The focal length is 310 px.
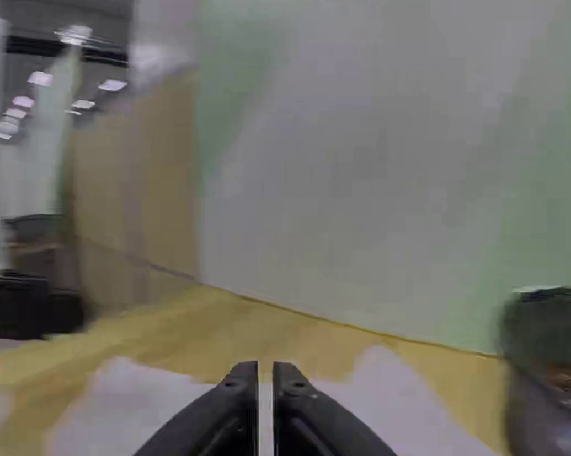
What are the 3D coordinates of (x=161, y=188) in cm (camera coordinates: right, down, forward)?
(-45.4, -14.7, 109.2)

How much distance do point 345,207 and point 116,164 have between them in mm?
1239

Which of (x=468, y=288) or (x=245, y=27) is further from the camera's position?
(x=245, y=27)

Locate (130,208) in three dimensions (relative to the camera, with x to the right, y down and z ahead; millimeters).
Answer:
(-692, -90, 1290)

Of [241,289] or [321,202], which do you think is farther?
[241,289]

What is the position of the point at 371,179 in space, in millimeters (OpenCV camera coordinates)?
(170, -96, 605)

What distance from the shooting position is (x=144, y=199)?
1.19 meters

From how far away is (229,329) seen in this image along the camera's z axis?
0.65 meters

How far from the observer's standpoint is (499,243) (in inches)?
18.21

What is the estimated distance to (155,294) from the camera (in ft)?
3.97

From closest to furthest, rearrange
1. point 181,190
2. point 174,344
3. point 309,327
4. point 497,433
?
point 497,433 < point 174,344 < point 309,327 < point 181,190

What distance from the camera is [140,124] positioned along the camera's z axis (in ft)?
3.88

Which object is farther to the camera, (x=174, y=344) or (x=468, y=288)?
(x=174, y=344)

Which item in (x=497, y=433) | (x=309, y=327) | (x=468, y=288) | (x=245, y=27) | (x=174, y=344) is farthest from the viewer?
(x=245, y=27)

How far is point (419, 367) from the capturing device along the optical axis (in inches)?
19.34

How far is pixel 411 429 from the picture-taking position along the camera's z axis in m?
0.33

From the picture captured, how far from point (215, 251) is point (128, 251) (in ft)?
2.23

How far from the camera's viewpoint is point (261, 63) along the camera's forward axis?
29.27 inches

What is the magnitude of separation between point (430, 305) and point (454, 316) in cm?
5.3

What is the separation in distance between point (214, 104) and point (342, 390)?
807mm

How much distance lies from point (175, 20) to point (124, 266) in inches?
45.01

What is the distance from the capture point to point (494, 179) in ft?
1.51

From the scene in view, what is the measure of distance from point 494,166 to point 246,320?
59.9 cm
